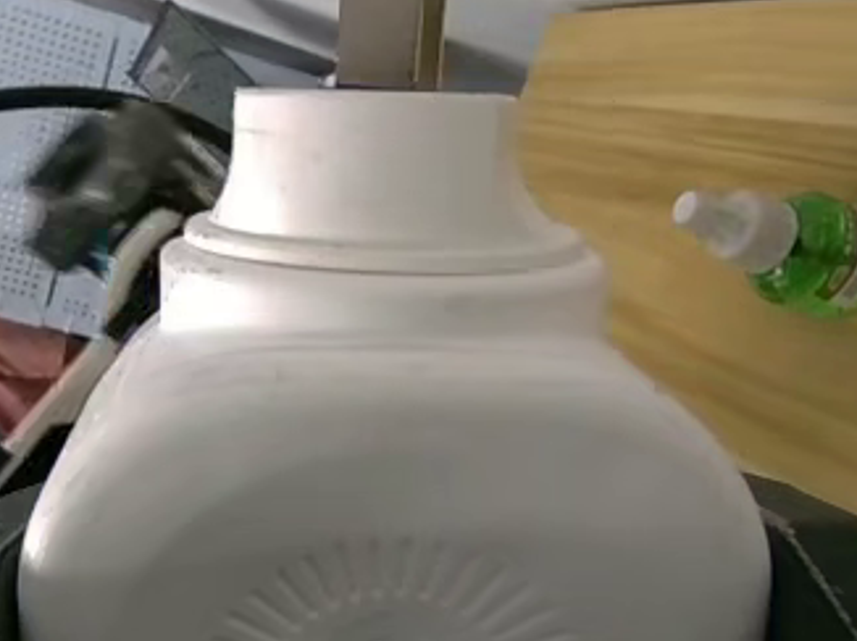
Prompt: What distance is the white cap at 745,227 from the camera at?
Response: Around 0.363 metres.

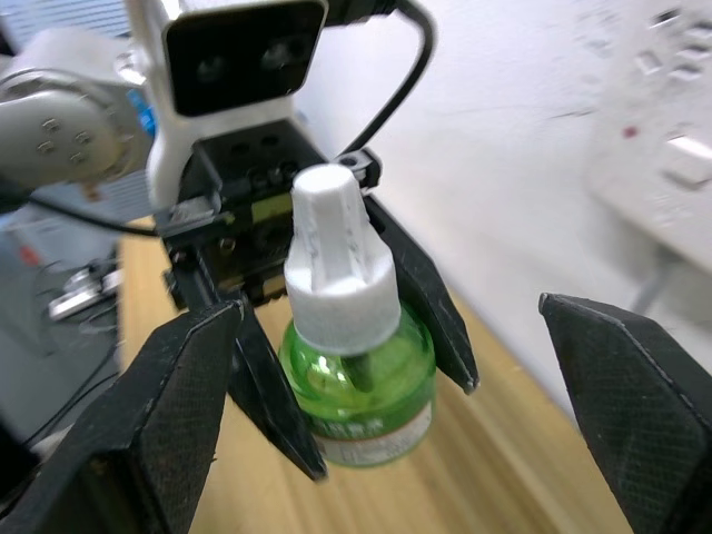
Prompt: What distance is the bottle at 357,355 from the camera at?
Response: Around 0.105 metres.

